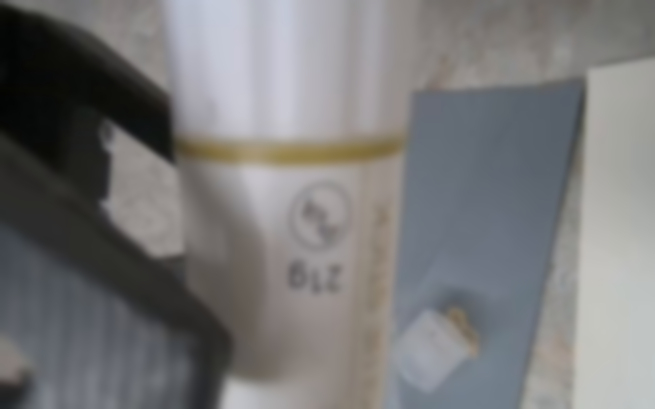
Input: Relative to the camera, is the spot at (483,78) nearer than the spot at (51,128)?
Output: no
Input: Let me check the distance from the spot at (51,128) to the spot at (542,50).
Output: 19.8cm
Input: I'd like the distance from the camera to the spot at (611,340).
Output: 19.3cm
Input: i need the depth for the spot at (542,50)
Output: 22.9cm
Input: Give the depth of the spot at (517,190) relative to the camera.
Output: 22.3cm
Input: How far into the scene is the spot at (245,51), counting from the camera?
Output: 4.2cm
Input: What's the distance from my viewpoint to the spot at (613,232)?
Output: 20.0cm
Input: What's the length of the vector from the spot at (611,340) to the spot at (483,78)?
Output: 11.7cm
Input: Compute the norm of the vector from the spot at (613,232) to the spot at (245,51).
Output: 19.6cm
